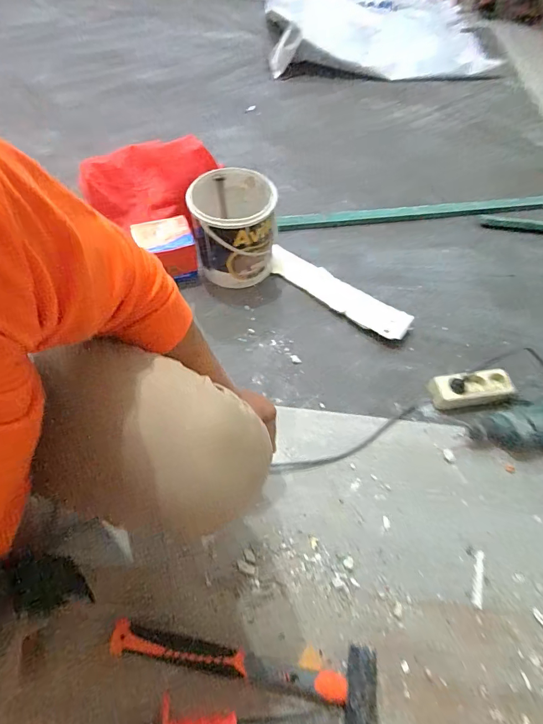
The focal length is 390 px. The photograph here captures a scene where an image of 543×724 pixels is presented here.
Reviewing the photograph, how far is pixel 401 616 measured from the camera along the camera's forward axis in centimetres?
58.9

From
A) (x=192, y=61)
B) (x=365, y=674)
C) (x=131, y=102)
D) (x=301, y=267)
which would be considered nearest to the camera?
(x=365, y=674)

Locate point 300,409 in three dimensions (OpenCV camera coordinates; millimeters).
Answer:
(56, 94, 770)

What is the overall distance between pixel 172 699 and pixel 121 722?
7.0 cm

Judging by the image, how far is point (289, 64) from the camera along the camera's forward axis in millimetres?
1500

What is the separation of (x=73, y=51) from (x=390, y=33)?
54.15 inches

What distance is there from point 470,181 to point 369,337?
2.473 ft

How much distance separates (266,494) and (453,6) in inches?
102.99

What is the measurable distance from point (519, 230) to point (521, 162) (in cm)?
40.0

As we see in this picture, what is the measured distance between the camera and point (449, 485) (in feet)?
2.307

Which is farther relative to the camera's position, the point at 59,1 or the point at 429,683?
the point at 59,1

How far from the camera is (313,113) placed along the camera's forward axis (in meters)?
1.394

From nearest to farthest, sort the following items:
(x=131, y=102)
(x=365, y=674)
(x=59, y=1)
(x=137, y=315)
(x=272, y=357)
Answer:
(x=137, y=315) < (x=365, y=674) < (x=272, y=357) < (x=131, y=102) < (x=59, y=1)

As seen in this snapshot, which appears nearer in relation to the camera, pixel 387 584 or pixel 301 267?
pixel 387 584

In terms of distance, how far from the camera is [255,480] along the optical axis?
1.121ft

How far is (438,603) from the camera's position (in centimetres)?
60.2

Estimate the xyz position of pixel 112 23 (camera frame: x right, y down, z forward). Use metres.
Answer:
(-0.689, -1.466, 1.692)

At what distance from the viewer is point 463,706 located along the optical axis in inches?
20.86

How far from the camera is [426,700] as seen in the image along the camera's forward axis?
0.534 meters

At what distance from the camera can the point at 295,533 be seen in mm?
643

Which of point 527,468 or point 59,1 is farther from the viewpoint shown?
point 59,1

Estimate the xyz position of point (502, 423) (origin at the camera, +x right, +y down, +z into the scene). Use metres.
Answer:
(0.430, 0.114, 0.729)

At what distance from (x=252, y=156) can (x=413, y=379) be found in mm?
890
